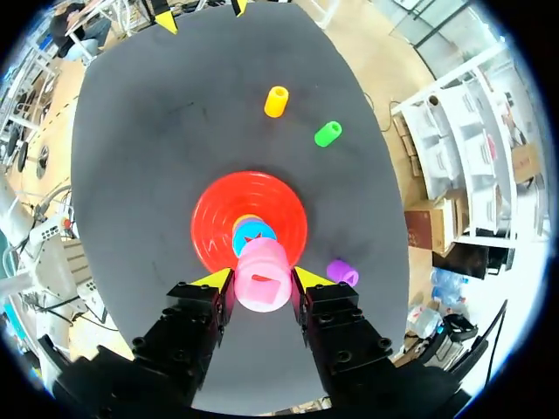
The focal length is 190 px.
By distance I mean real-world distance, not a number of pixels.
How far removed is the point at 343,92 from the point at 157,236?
1.418 feet

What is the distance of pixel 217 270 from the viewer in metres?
0.249

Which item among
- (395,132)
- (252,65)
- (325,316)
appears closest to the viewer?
(325,316)

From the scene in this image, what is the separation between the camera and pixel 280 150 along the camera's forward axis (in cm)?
28.3

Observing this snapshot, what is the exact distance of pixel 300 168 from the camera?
0.939ft

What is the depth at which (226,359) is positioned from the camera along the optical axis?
0.264 metres

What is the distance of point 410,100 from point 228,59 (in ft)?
4.882

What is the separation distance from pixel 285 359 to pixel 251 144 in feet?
1.357

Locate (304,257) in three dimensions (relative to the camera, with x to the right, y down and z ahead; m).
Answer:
(0.056, 0.085, 0.285)

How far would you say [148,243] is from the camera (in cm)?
25.5

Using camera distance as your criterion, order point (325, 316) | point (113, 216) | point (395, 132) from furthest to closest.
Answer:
point (395, 132) > point (113, 216) > point (325, 316)

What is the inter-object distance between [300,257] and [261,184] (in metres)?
0.131

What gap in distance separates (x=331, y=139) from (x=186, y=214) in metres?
0.254

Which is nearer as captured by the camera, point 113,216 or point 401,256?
point 113,216

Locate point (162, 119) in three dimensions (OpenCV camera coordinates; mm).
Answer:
(-185, -148, 259)

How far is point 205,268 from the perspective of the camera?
26.6cm

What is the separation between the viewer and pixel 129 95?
24.7cm

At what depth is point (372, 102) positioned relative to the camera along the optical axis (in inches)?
44.10

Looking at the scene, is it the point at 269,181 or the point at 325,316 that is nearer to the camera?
the point at 325,316

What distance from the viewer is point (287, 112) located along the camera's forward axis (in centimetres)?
28.5

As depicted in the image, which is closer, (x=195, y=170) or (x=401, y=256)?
(x=195, y=170)

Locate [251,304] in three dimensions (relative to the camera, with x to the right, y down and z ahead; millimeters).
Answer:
(-12, 65, 106)

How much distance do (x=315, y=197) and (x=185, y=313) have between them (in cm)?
25.6
